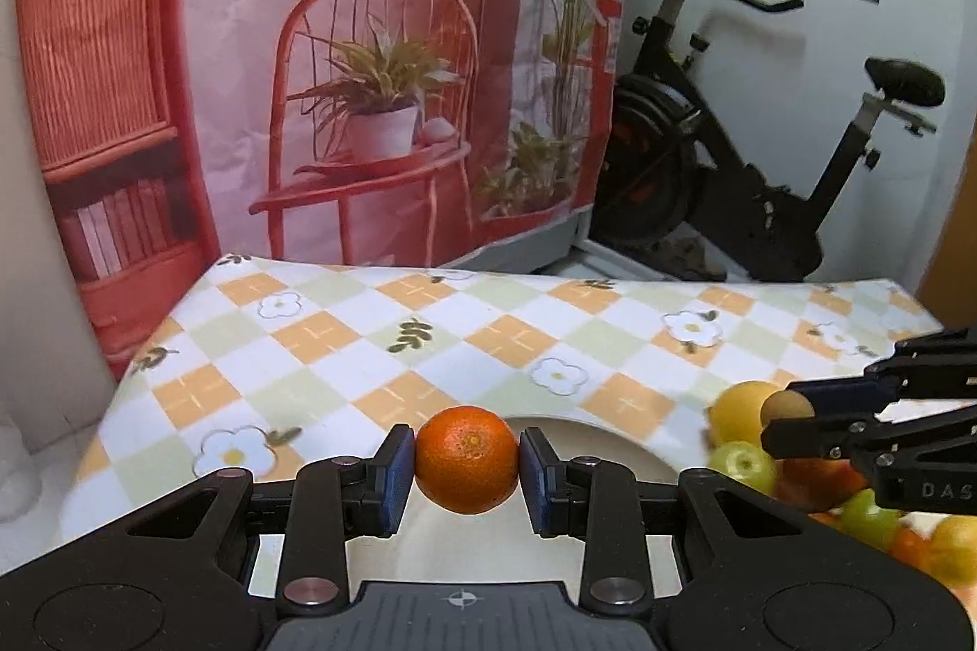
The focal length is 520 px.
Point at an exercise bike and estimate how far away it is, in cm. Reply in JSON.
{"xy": [753, 179], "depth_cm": 100.2}
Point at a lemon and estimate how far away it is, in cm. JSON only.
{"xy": [735, 409], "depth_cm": 30.0}
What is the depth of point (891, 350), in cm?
42.2
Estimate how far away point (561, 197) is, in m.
1.256
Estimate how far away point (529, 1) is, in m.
0.895
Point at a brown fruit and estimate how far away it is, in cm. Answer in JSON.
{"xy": [784, 407], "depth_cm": 19.9}
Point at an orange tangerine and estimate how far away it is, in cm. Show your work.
Pixel: (467, 459)
Edge pixels: (466, 406), (466, 515)
Apparent size = 515 - 406 = 109 px
Physical size: about 3.2 cm
Depth = focal length * physical size / apparent size = 520 * 3.2 / 109 = 15.3 cm
